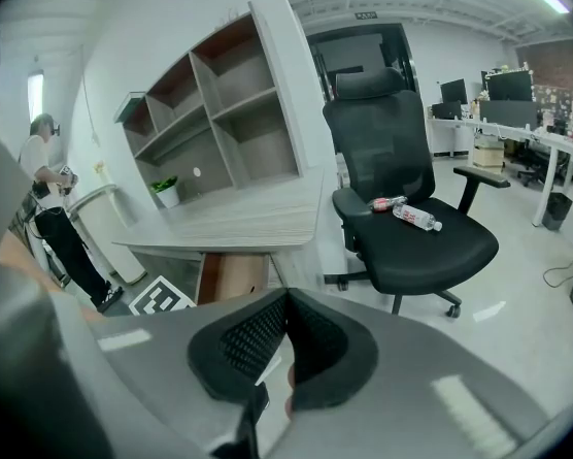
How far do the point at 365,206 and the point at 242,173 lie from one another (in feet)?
1.536

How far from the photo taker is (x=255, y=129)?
0.520m

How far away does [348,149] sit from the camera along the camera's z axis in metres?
0.643

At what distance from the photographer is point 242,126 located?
521mm

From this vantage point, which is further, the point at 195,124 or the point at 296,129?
the point at 195,124

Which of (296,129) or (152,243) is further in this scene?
(296,129)

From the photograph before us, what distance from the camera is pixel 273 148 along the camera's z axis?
547 millimetres

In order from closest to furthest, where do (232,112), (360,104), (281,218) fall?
(281,218) < (232,112) < (360,104)

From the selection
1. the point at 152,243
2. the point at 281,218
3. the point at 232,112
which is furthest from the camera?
the point at 232,112

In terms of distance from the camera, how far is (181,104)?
50.6cm

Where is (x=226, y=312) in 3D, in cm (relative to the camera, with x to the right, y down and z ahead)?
(-3.1, 4.4, 7.6)

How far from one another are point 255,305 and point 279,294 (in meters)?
0.021

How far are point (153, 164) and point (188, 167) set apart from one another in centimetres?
28.2

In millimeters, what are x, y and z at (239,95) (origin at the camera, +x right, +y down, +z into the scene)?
(-179, -492, 446)

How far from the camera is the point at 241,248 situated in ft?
0.765

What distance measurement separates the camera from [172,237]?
1.116 feet

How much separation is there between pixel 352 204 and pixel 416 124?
2.041ft

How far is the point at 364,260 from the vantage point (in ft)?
1.659

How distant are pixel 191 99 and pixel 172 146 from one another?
0.267 metres

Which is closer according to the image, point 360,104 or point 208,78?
point 208,78

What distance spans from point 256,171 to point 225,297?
0.483 metres

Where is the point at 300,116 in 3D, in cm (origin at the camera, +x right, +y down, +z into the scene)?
(4.8, -39.2, 45.9)

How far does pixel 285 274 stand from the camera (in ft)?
1.068
